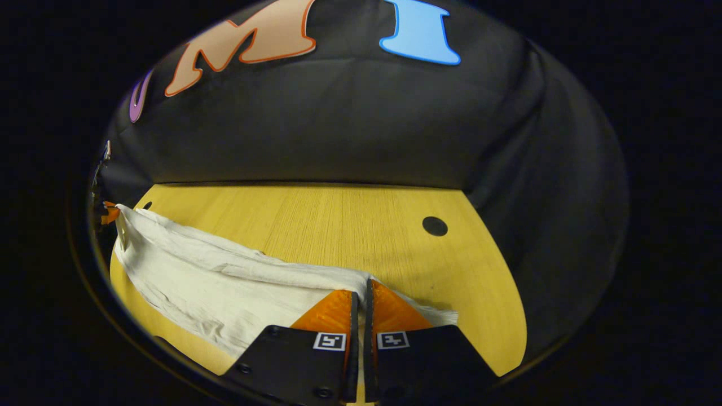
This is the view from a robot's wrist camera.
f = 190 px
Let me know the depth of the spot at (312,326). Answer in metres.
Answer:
0.07 m.
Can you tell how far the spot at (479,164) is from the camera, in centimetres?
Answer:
36 cm.
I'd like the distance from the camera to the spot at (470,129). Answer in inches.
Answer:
11 in.
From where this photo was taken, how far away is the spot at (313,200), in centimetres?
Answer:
39 cm.
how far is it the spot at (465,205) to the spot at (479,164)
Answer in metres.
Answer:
0.14 m.
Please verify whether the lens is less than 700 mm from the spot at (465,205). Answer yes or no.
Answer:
Yes.
